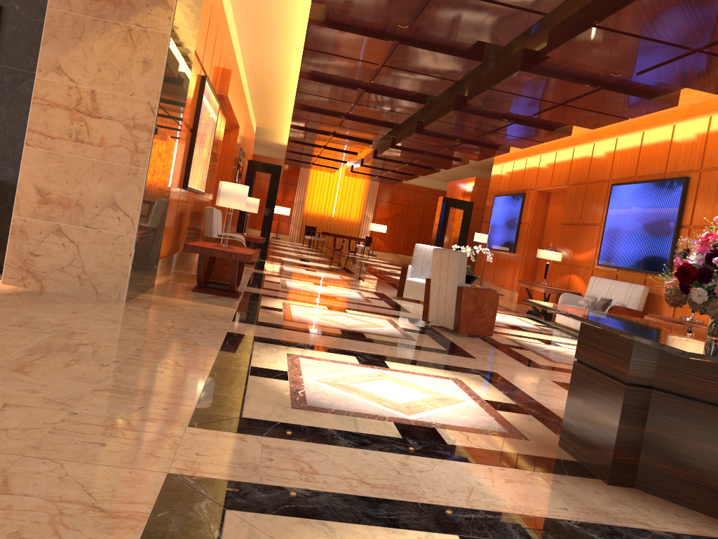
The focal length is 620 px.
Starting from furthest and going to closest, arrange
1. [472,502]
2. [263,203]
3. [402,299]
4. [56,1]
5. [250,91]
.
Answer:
[263,203] > [250,91] > [402,299] > [56,1] > [472,502]

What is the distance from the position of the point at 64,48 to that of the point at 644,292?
26.4ft

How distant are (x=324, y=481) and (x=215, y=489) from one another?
0.44 meters

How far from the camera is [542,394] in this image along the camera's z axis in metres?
4.77

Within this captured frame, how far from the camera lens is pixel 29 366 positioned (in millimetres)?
3190

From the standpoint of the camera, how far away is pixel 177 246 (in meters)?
8.28

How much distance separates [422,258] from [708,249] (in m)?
7.44

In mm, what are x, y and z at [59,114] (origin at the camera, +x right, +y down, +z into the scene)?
(-2564, -1113, 5327)

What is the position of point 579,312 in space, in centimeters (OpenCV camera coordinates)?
(126, 39, 354)

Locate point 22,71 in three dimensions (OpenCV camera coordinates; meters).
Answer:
(-3.39, -1.74, 6.25)

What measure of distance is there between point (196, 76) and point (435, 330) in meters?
4.16

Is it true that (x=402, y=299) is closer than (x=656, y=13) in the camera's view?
No

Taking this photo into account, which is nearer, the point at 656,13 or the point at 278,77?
the point at 656,13

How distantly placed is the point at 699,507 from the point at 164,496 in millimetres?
2333

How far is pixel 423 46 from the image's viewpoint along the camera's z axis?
295 inches

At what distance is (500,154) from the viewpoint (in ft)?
46.2

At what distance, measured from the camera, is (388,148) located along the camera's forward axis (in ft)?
54.0

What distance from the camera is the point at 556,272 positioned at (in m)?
12.5

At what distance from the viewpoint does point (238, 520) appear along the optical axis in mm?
1990

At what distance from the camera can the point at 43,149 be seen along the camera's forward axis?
5.32 meters

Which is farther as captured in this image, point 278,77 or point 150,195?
point 278,77

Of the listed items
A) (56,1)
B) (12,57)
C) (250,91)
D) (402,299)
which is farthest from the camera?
(250,91)

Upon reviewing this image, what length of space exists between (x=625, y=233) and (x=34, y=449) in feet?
31.9
